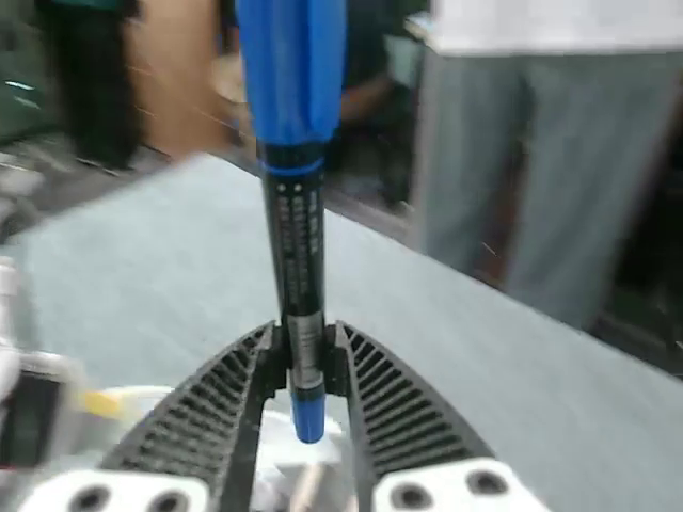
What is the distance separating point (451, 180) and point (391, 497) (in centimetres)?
77.0

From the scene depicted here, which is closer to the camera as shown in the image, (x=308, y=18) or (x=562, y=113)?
(x=308, y=18)

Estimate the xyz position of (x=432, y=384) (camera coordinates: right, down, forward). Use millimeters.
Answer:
(87, 119, 433)

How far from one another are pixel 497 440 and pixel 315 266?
35.2 cm

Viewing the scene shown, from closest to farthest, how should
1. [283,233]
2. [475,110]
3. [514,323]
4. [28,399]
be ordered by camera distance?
1. [283,233]
2. [28,399]
3. [514,323]
4. [475,110]

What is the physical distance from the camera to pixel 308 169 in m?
0.087

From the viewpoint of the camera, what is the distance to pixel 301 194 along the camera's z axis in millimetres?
91

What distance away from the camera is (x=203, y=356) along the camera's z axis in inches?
17.71

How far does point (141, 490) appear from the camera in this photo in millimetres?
73

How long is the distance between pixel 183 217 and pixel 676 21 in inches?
23.56

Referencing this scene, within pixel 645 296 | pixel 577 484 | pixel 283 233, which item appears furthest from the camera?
pixel 645 296

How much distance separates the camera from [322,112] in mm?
80

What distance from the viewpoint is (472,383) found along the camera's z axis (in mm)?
436

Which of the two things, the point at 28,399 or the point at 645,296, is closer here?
the point at 28,399

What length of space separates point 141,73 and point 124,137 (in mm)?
277

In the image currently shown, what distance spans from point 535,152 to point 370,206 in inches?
42.09

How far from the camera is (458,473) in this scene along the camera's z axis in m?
0.077

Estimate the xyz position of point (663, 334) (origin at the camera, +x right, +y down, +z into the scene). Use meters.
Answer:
(0.882, 0.225, 1.307)

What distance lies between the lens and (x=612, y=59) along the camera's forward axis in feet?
1.844

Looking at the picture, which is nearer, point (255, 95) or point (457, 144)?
point (255, 95)

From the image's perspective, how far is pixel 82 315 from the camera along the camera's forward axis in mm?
484

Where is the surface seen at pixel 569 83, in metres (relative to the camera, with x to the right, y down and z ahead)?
(0.291, -0.208, 0.605)

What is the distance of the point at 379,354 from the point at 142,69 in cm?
190.7
